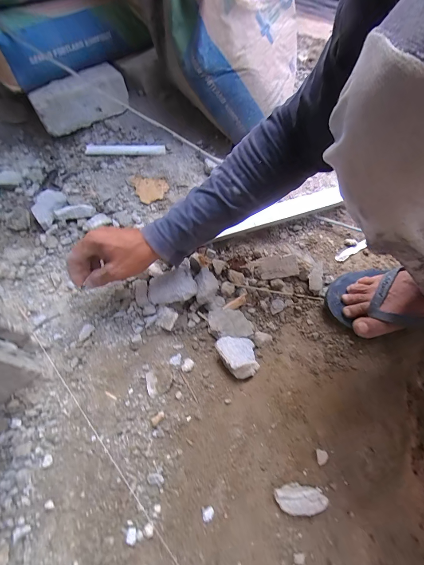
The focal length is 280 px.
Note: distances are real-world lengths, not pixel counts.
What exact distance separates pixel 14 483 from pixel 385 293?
58.0cm

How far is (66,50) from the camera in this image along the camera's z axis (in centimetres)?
61.0

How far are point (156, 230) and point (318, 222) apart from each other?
0.362 metres

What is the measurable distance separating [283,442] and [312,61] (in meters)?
1.134

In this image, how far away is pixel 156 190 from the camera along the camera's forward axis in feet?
1.980

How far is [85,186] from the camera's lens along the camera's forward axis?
2.083ft

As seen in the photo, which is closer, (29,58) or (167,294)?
(167,294)

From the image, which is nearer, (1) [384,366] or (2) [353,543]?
(2) [353,543]

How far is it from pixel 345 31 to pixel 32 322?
54.3 cm

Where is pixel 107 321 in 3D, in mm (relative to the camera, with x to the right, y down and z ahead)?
(-175, 66, 472)

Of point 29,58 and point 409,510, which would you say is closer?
point 409,510

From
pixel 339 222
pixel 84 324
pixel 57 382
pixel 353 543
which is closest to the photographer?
pixel 353 543

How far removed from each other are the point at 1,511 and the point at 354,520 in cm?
42.4

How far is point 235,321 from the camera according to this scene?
457 millimetres

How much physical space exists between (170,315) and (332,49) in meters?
0.381

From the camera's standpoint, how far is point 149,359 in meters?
0.435

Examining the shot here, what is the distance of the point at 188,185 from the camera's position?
0.608m

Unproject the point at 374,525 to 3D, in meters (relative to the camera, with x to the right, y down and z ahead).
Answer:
(0.193, 0.288, 0.335)

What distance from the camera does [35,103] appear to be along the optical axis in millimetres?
625

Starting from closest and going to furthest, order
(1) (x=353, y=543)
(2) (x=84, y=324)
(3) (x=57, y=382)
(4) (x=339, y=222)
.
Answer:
1. (1) (x=353, y=543)
2. (3) (x=57, y=382)
3. (2) (x=84, y=324)
4. (4) (x=339, y=222)

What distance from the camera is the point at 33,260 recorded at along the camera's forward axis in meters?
0.530

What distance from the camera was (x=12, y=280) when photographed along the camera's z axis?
499mm

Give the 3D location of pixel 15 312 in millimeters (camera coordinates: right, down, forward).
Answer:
(-326, 50, 469)
